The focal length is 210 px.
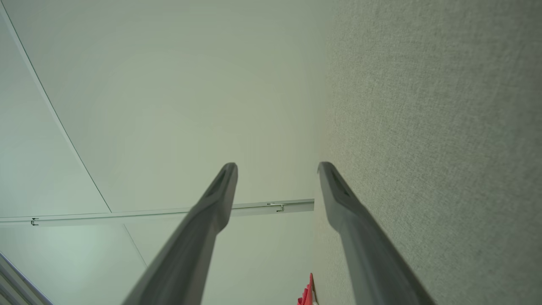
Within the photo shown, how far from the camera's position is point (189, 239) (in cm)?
6.6

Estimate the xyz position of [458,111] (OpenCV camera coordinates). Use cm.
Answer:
(10.2, -2.3, 11.1)

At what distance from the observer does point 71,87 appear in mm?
602

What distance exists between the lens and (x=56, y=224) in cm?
78.7

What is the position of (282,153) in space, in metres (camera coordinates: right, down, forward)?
(0.044, 0.003, 0.794)

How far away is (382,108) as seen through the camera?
6.80 inches

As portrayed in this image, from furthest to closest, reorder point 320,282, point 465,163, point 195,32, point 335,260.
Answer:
point 195,32 → point 320,282 → point 335,260 → point 465,163

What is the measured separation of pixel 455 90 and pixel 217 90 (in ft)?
2.10

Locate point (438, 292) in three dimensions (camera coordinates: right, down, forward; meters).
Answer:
(0.115, 0.096, 0.138)

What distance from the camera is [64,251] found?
2.816ft

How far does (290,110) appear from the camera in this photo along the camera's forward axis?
0.71 m

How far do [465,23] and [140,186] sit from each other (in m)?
0.93

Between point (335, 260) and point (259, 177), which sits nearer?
point (335, 260)

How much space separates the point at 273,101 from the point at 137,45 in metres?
0.43

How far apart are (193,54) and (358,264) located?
68.5 cm

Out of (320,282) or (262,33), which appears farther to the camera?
(262,33)

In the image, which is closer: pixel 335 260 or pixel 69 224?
pixel 335 260

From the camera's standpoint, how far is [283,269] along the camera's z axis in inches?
44.45

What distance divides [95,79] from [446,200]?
0.83m

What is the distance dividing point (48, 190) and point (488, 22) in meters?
1.13

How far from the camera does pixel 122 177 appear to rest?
0.75 metres

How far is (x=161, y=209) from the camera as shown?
32.90 inches

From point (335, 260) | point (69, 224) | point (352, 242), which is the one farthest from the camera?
point (69, 224)
